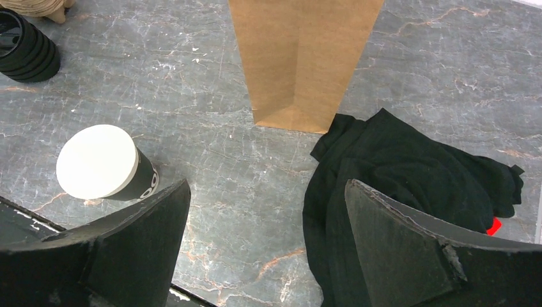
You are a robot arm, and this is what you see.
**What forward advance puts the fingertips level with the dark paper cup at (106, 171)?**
99 mm.

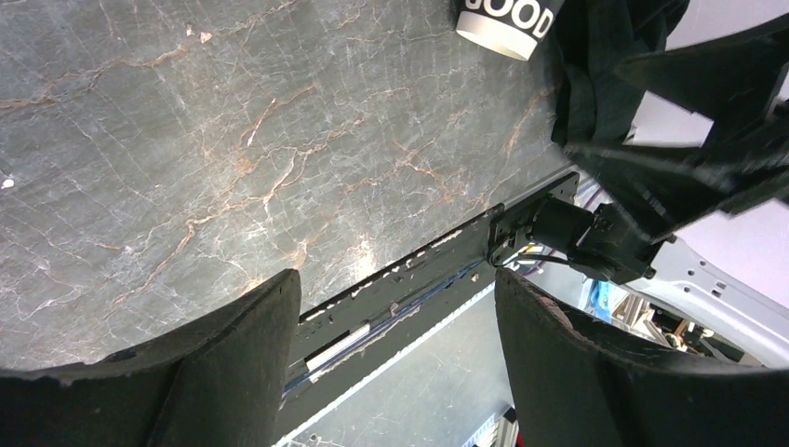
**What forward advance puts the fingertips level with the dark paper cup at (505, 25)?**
204 mm.

